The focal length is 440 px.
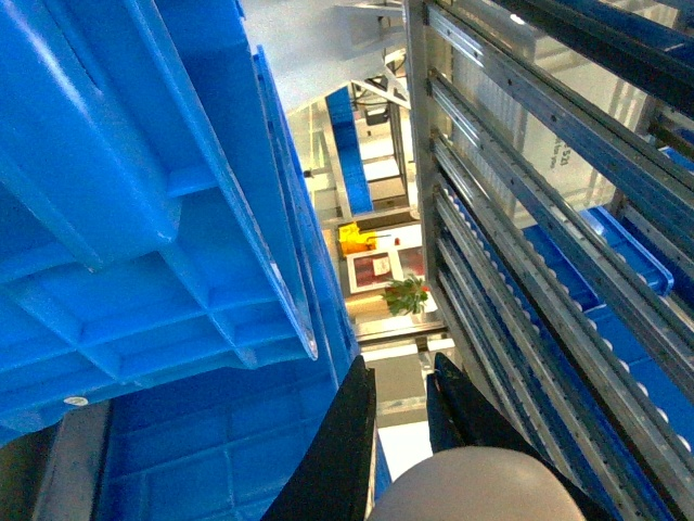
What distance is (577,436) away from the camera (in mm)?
754

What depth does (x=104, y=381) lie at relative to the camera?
16.9cm

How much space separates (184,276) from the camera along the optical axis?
136mm

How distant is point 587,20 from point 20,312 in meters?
0.602

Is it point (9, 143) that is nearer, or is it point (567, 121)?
point (9, 143)

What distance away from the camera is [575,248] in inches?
22.32

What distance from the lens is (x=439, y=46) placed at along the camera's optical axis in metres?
0.889

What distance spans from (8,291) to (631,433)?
0.676 meters

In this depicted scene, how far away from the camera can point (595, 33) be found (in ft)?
1.625

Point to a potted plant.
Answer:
(406, 292)

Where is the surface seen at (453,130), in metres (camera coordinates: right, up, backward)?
(0.208, 0.300, -0.959)

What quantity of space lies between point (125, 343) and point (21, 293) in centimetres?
4.6

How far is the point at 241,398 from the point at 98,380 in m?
0.136

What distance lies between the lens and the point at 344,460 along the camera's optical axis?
0.067 meters

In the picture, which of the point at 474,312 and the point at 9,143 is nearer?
the point at 9,143

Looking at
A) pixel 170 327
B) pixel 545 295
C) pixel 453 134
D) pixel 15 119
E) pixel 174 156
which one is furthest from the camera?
pixel 453 134

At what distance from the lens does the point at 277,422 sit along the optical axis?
0.281 m

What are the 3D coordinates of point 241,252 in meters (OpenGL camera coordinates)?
(-0.038, 0.005, -0.143)
